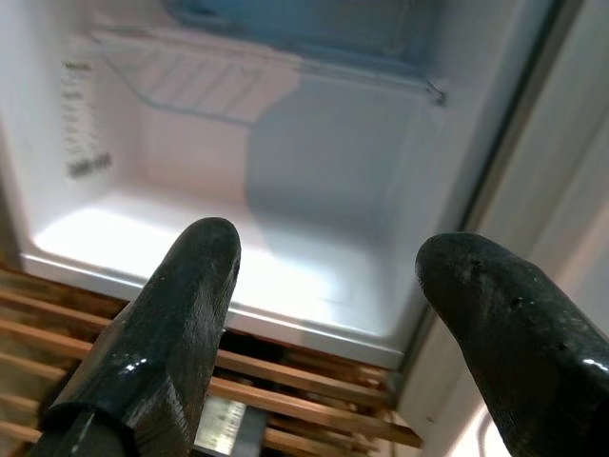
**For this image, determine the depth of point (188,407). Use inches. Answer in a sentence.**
Point (188,407) is at a depth of 2.5 in.

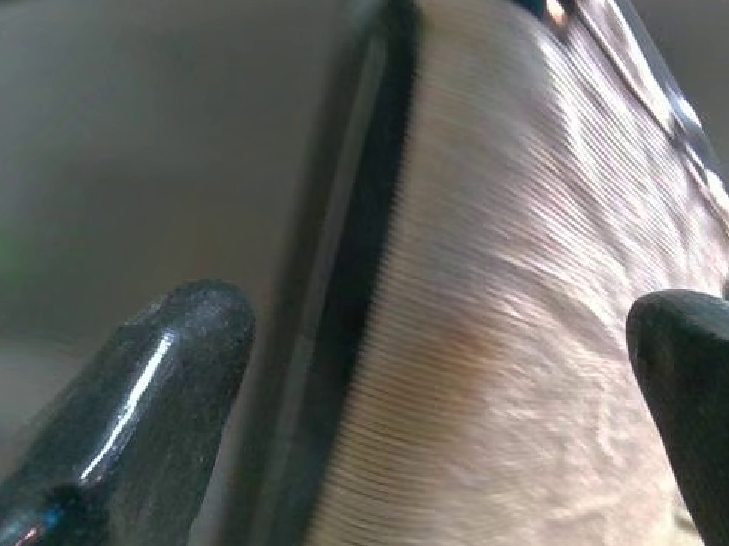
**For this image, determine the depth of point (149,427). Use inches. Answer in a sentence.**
Point (149,427) is at a depth of 2.6 in.

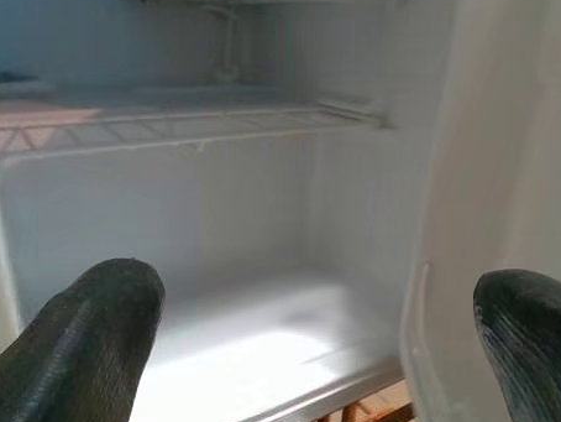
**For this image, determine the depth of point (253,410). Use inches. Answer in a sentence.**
Point (253,410) is at a depth of 14.4 in.

